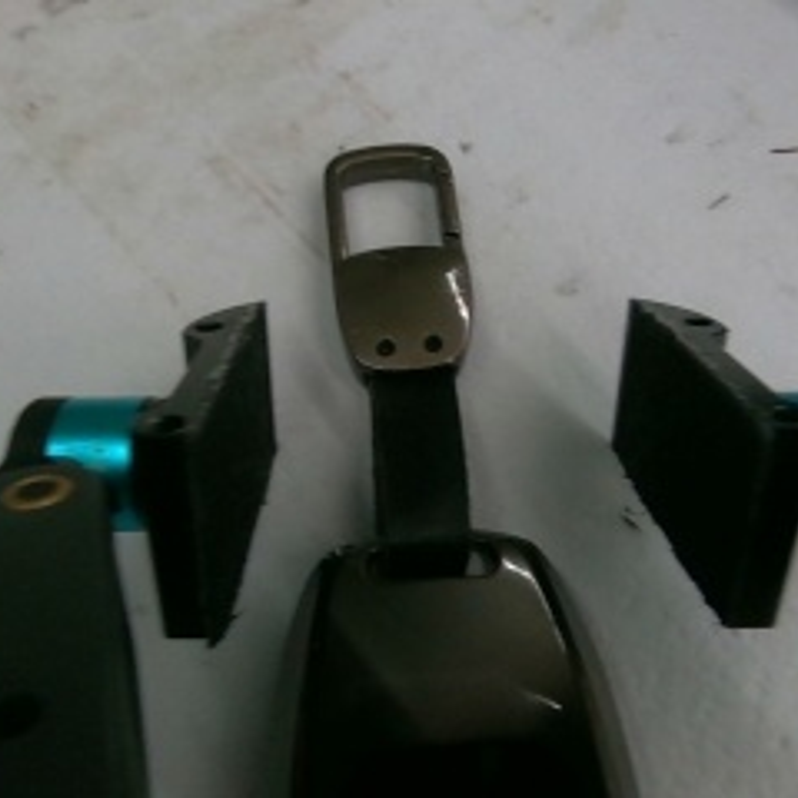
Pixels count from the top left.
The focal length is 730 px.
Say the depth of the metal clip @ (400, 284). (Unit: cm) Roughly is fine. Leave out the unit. 11
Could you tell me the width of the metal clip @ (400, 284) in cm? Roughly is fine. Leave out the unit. 2
